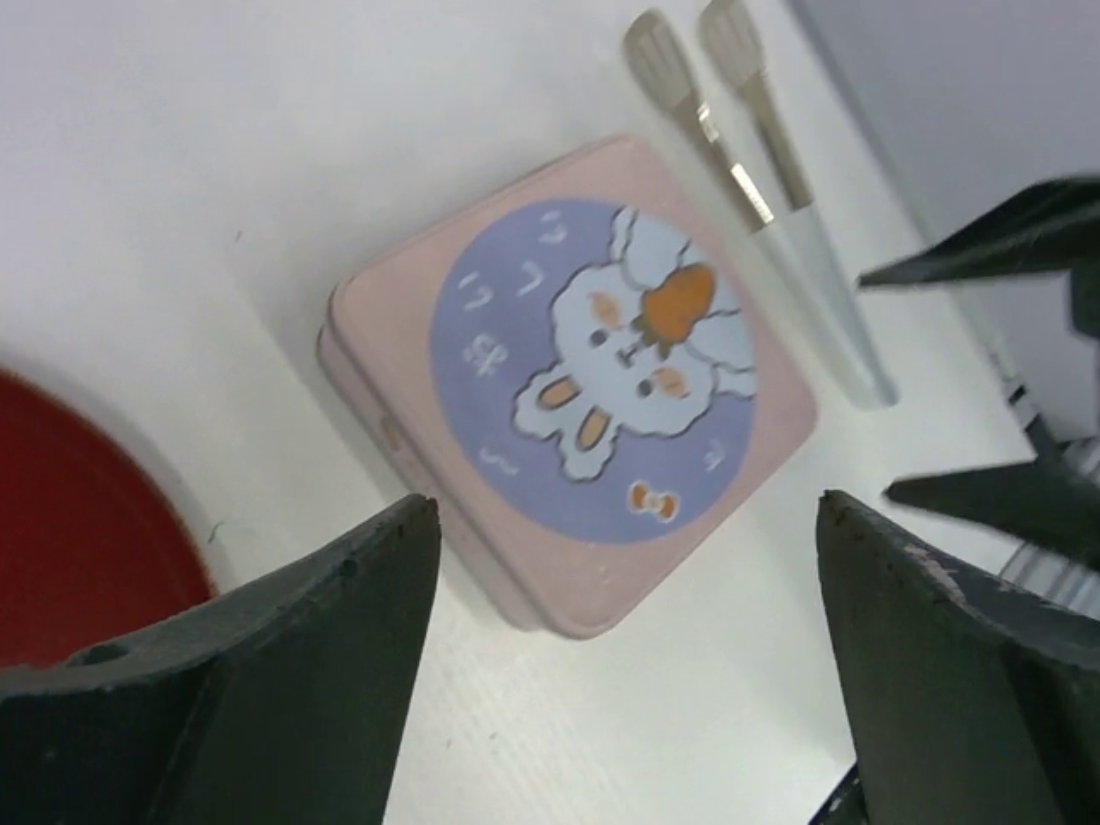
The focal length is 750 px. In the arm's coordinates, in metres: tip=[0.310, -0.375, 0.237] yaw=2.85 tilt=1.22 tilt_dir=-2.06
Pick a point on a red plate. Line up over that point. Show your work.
Red plate: at (48, 562)
Where the gripper would land: (401, 580)
Offset right in the image ≈ -0.129 m
Offset up in the image ≈ 0.003 m
Image right, in the arm's axes = (cos(yaw), sin(yaw)) = (cos(2.85), sin(2.85)) = (-0.958, 0.287)
Image up, in the arm's axes = (-sin(yaw), cos(yaw)) = (-0.287, -0.958)
Move = offset right × image right + offset up × image up = -0.129 × (-0.958, 0.287) + 0.003 × (-0.287, -0.958) = (0.123, -0.040) m
New position = tip + move = (0.310, -0.375) + (0.123, -0.040) = (0.433, -0.415) m
Distance to move = √(0.123² + (-0.040)²) = 0.129 m
Lined up before the move (within 0.02 m)? 0.129 ≥ 0.02, so no
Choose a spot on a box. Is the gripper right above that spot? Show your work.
Box: at (561, 368)
Where the gripper would land: (401, 580)
Offset right in the image ≈ 0.050 m
Offset up in the image ≈ 0.089 m
Image right, in the arm's axes = (cos(yaw), sin(yaw)) = (cos(2.85), sin(2.85)) = (-0.958, 0.287)
Image up, in the arm's axes = (-sin(yaw), cos(yaw)) = (-0.287, -0.958)
Move = offset right × image right + offset up × image up = 0.050 × (-0.958, 0.287) + 0.089 × (-0.287, -0.958) = (-0.073, -0.071) m
New position = tip + move = (0.310, -0.375) + (-0.073, -0.071) = (0.237, -0.446) m
Distance to move = √((-0.073)² + (-0.071)²) = 0.102 m
Lined up (within 0.02 m)? 0.102 ≥ 0.02, so no
